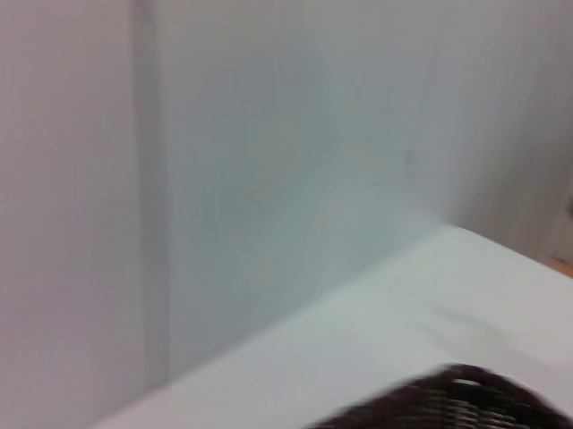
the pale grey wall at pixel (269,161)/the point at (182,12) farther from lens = the pale grey wall at pixel (269,161)
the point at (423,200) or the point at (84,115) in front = the point at (84,115)
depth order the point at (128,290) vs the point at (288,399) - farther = the point at (288,399)
